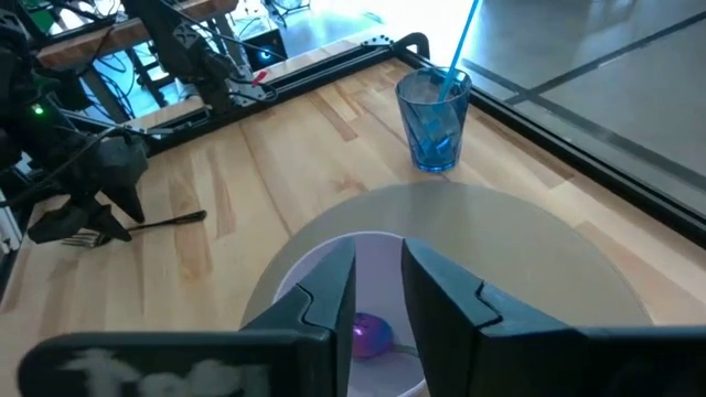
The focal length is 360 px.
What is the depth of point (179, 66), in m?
0.587
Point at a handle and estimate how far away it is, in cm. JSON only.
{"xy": [194, 216], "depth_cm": 51.4}
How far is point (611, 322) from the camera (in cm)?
31.1
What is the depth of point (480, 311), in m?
0.066
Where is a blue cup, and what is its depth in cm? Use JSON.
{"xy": [432, 116], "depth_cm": 41.8}
